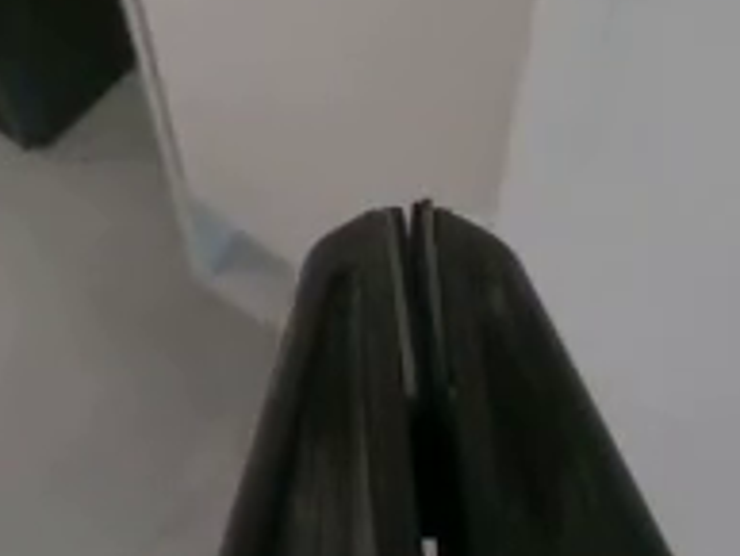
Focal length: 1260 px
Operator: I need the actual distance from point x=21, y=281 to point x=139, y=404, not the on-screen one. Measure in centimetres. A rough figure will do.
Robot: approx 17 cm
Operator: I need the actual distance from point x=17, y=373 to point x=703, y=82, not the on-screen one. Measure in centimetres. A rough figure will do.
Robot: approx 79 cm
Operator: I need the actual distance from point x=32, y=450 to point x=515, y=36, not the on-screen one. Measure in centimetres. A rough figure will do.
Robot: approx 71 cm
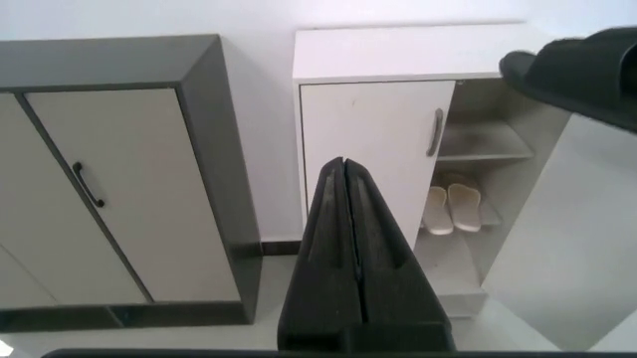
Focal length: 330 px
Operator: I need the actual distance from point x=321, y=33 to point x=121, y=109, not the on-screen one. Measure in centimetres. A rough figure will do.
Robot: approx 47 cm
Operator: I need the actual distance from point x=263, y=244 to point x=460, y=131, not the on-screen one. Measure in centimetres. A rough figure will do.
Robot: approx 83 cm
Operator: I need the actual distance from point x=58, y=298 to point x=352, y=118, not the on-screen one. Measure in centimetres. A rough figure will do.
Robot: approx 104 cm
